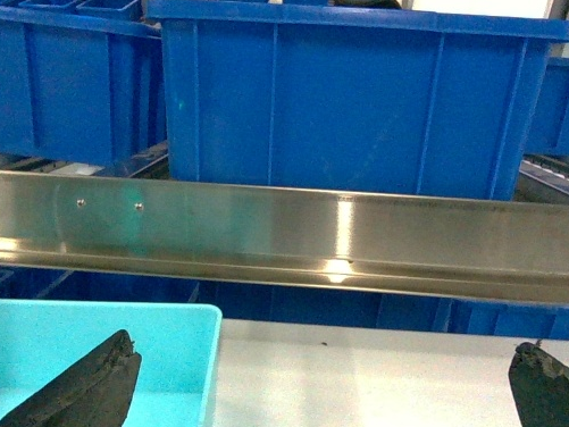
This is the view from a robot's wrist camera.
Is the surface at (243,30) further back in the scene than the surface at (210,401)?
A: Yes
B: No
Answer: A: Yes
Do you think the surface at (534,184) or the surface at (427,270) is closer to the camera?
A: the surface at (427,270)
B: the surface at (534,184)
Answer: A: the surface at (427,270)
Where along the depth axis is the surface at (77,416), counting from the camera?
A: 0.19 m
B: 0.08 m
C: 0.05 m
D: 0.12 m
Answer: B: 0.08 m
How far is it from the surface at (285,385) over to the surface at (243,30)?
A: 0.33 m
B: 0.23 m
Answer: A: 0.33 m
